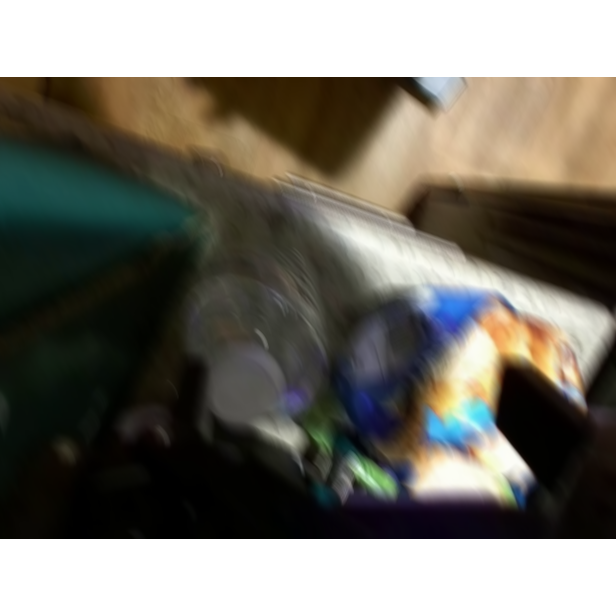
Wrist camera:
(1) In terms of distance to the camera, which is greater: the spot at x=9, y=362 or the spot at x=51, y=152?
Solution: The spot at x=51, y=152, I'd say.
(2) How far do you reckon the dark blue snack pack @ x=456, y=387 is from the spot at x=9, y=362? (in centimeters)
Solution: Best guess: 22.9 centimetres.
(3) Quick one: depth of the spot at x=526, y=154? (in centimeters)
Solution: Close to 119.3 centimetres.
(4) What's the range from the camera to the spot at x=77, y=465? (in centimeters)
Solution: I'd say 9.7 centimetres.
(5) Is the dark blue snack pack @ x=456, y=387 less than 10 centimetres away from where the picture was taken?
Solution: Nope.
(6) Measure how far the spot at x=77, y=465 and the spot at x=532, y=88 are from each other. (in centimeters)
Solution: About 127.4 centimetres apart.
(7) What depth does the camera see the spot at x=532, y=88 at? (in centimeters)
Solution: Close to 116.5 centimetres.
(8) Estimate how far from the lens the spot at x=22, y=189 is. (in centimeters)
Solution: Around 19.5 centimetres.
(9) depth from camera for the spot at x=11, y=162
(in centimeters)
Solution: Around 21.9 centimetres.
